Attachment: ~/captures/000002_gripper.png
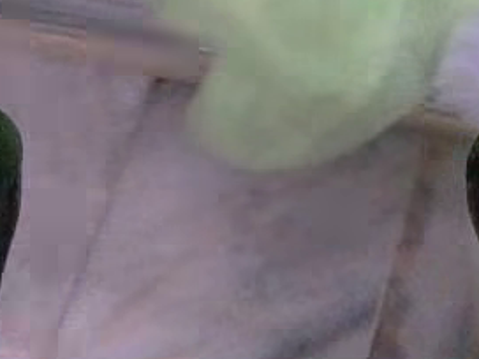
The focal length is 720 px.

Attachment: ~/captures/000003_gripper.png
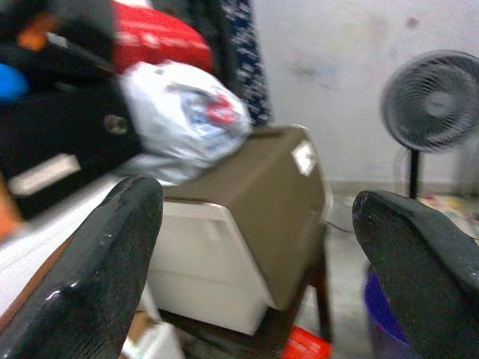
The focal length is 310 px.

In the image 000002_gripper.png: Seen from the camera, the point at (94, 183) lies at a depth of 74.6 centimetres.
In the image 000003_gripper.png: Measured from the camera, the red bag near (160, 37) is 61.8 centimetres away.
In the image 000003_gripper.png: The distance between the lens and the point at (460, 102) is 77.3 centimetres.
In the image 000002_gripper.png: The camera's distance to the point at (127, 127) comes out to 73.5 centimetres.
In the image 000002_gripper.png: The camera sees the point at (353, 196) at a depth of 68.6 centimetres.
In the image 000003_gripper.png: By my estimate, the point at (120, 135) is 44.4 centimetres from the camera.
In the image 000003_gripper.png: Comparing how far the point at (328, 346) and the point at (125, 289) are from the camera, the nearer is the point at (125, 289).
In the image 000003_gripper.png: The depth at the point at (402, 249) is 7.6 centimetres.
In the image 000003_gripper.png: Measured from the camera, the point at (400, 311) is 7.9 centimetres away.
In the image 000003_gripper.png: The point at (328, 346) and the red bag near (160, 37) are 87.4 centimetres apart.
